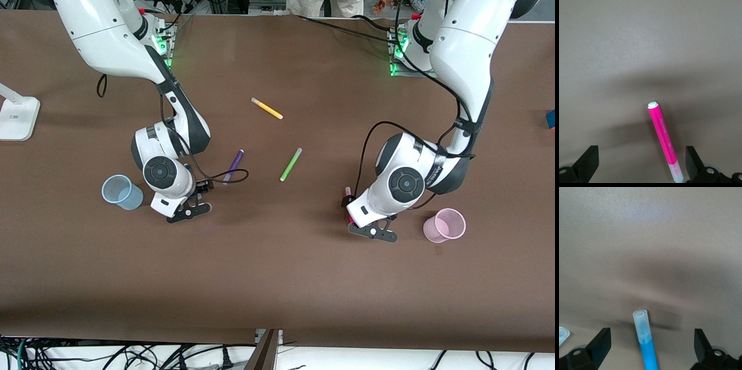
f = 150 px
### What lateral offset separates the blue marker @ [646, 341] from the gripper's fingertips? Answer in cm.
It comes to 0.9 centimetres to the left.

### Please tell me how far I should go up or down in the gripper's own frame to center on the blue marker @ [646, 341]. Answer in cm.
Go 1.1 centimetres down.

